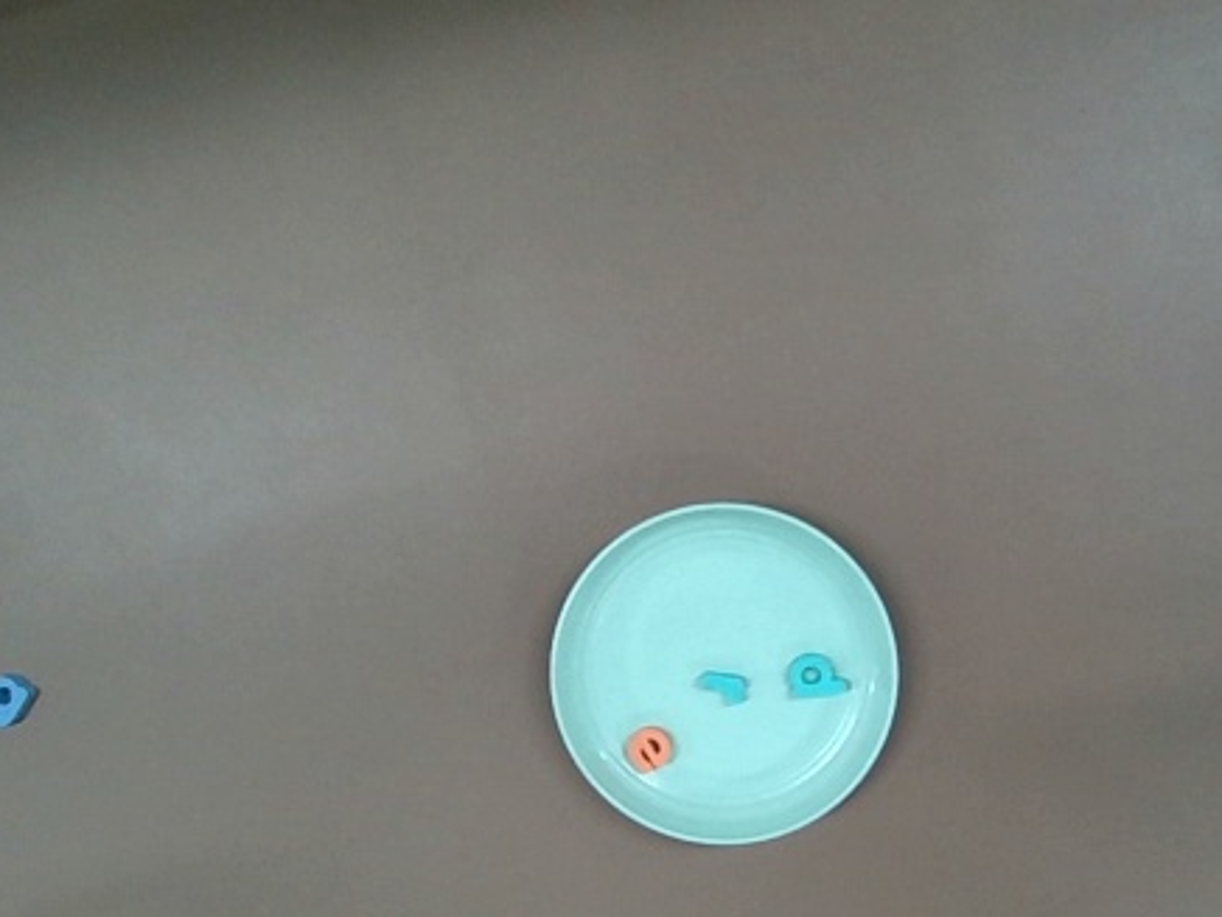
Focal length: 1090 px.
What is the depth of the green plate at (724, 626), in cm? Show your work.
Actual span: about 19.9 cm
Opposite edges: (550, 674), (898, 674)
Span in the image = 898 - 550 = 348 px
Distance from the camera = focal length * actual span / span in the image = 1090 * 19.9 / 348 = 62.3 cm
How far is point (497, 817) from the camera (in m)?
0.662
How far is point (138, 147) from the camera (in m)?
0.610
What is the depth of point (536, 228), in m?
0.609
